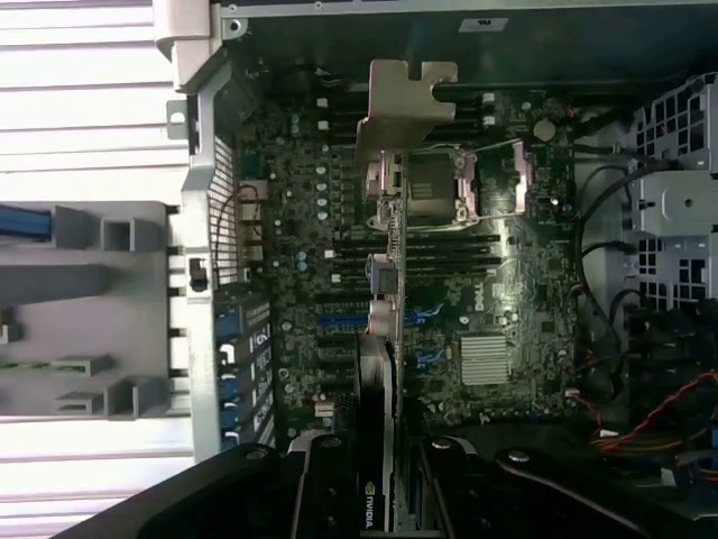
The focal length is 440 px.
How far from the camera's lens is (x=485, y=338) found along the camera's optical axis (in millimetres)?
405

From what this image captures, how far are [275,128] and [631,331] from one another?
1.166 feet

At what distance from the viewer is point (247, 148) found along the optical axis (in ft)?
1.306

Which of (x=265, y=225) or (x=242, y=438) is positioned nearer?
(x=242, y=438)

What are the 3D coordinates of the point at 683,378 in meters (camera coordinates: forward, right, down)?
(0.331, 0.247, 0.079)

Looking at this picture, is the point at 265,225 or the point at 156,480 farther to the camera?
the point at 156,480

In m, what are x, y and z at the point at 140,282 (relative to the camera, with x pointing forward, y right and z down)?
(0.423, -0.209, 0.007)

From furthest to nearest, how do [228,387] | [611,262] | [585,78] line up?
[611,262] > [585,78] > [228,387]

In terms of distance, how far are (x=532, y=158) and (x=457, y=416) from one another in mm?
247

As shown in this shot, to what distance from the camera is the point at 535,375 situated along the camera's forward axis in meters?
0.410

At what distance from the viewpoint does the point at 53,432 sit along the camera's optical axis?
432 mm

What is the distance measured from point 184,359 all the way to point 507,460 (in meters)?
0.390

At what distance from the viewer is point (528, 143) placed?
15.88 inches

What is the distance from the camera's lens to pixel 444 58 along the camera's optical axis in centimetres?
34.3

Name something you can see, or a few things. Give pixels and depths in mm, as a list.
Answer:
- motherboard [482, 282]: 407 mm
- bracket [404, 107]: 118 mm
- gpu [380, 383]: 139 mm

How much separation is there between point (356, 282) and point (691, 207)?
0.883 feet

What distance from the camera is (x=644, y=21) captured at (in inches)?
11.19

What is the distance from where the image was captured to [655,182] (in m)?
0.324
